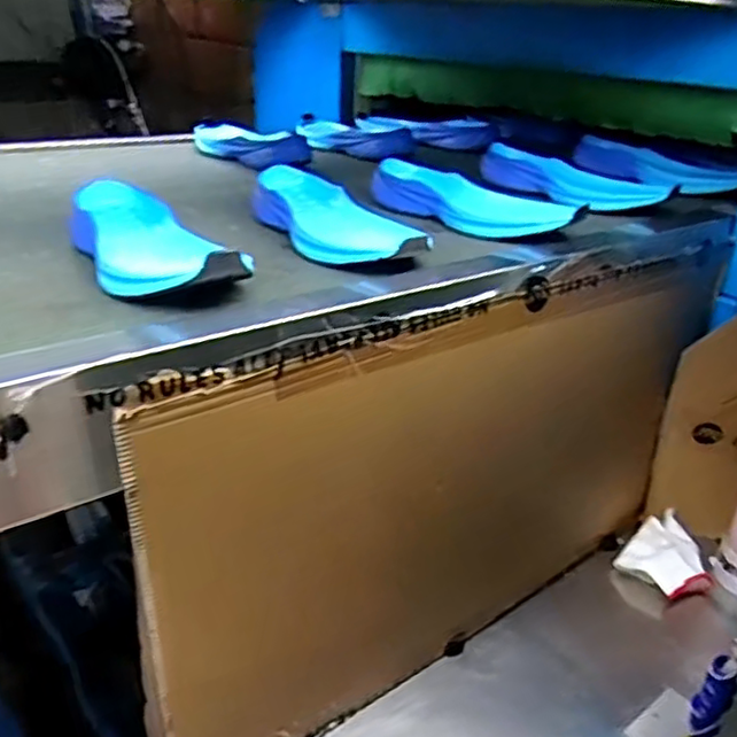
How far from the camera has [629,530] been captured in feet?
3.447

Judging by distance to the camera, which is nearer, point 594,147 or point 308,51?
point 594,147

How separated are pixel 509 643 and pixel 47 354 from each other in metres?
0.590

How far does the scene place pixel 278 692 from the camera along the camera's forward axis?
0.657 metres

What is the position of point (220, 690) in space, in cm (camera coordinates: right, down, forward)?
(-12.2, 26.7, 61.1)

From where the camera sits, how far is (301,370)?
21.07 inches

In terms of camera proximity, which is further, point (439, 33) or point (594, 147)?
point (439, 33)

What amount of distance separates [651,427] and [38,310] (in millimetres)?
757

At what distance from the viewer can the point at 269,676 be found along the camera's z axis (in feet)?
2.110

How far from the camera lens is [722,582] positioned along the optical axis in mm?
935

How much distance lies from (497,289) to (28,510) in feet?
1.760

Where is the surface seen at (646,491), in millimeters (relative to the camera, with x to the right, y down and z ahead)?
(392, 174, 1037)

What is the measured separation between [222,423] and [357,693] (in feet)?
1.201

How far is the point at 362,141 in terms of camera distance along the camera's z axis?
1.177 meters

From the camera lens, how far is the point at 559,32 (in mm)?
1130

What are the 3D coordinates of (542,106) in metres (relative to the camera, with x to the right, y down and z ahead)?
(0.293, -0.441, 1.239)

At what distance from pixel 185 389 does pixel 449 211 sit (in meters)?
0.416

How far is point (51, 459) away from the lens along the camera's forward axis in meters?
0.781

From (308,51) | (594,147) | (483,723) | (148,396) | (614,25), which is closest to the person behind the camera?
(148,396)

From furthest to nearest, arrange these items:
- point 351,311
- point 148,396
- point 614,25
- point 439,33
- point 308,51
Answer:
1. point 308,51
2. point 439,33
3. point 614,25
4. point 351,311
5. point 148,396

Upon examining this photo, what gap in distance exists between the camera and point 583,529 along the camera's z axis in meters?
0.961

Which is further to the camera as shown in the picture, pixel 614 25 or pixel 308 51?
pixel 308 51

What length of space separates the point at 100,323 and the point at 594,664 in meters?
0.646
